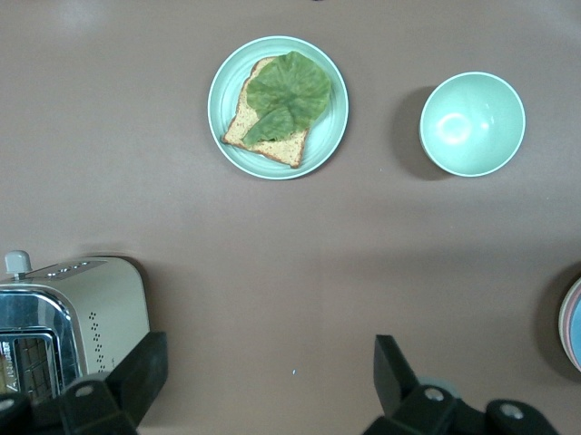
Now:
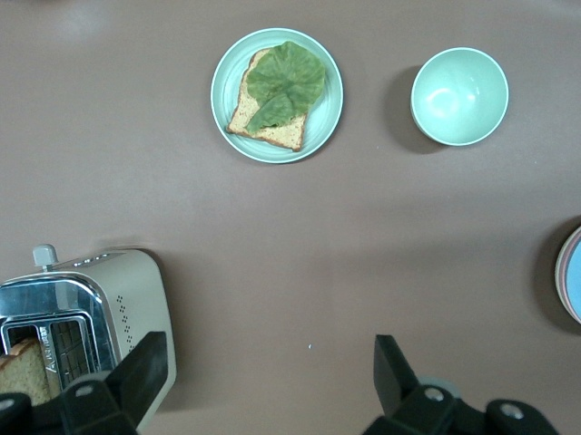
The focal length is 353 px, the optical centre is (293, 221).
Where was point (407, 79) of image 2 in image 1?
[417, 100]
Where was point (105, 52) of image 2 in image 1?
[101, 48]
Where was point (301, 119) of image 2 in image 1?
[302, 134]
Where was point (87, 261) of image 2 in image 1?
[64, 270]
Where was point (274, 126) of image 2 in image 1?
[272, 140]
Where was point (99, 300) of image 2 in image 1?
[68, 318]
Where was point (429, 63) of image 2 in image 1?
[443, 86]
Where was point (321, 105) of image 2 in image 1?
[324, 121]
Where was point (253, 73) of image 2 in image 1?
[254, 83]
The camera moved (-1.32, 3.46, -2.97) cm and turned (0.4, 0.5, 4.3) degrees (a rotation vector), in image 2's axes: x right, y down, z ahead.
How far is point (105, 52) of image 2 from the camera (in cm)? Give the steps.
In image 1: (101, 48)
Lens distortion: small
Without the rotation = (101, 48) rotated by (-0.4, -0.5, -4.3) degrees = (85, 65)
Disparity in x = 85 - 105 = -20 px
Pixels from centre = 85 - 293 = -208 px
Depth = (focal length * move right - pixels from centre * move ahead) / disparity = (353 * (-1.32) - (-208) * (-2.97)) / (-20) = (-465.96 - 617.76) / (-20) = -1083.72 / (-20) = 54.2 cm
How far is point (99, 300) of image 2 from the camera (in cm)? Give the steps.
In image 1: (68, 318)
Lens distortion: small
Without the rotation = (68, 318) rotated by (-0.4, -0.5, -4.3) degrees = (71, 338)
Disparity in y = 338 - 300 = 38 px
Pixels from centre = 338 - 221 = 117 px
Depth = (focal length * move down - pixels from centre * move ahead) / disparity = (353 * 3.46 - 117 * (-2.97)) / 38 = (1221.38 - (-347.49)) / 38 = 1568.87 / 38 = 41.3 cm
